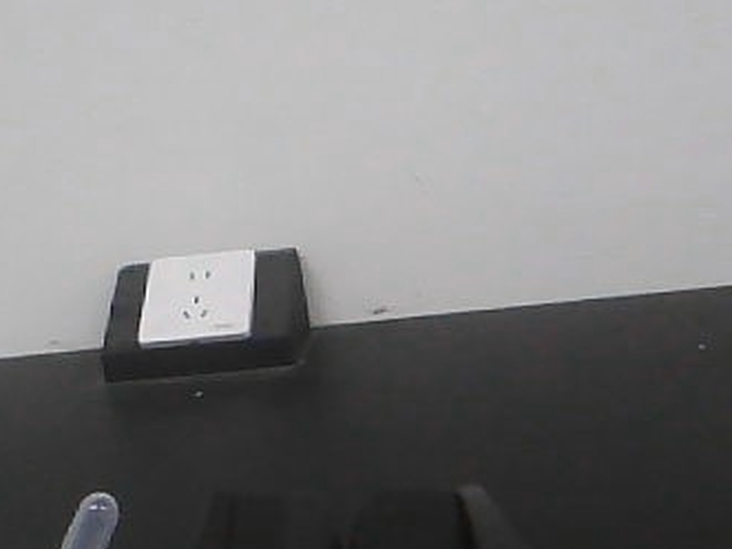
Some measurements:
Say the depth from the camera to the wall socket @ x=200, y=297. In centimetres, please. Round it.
About 84 centimetres.
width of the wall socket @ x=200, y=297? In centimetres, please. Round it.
It measures about 8 centimetres.
